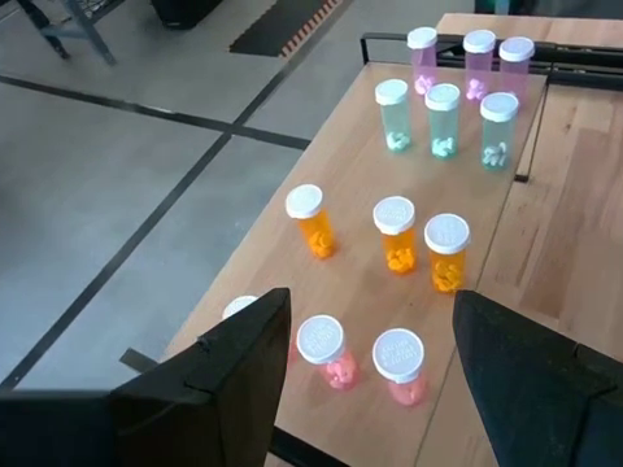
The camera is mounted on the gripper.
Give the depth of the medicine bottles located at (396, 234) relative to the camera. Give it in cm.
27 cm

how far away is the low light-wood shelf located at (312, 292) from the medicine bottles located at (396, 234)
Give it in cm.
9 cm

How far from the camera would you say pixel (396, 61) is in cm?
47 cm

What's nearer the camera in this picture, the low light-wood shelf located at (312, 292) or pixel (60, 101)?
The low light-wood shelf located at (312, 292)

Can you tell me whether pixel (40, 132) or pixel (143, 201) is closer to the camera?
Pixel (143, 201)

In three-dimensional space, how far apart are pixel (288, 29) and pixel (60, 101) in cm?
165 cm

